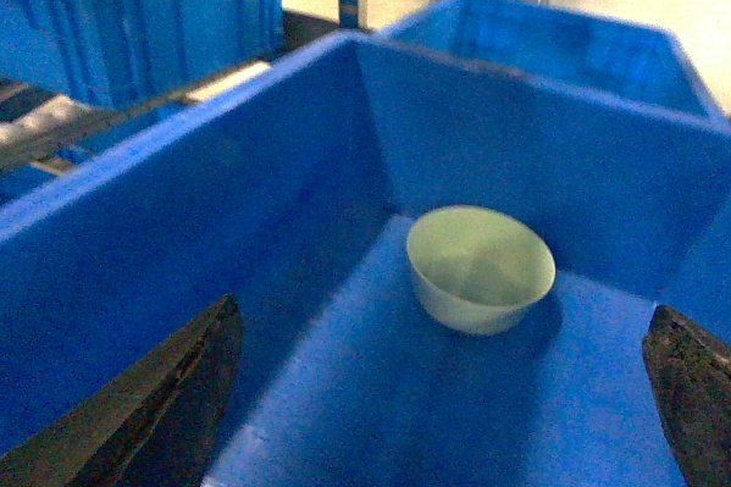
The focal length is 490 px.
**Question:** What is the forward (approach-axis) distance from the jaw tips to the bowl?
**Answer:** around 281 millimetres

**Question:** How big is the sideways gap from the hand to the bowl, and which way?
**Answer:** right by 62 millimetres

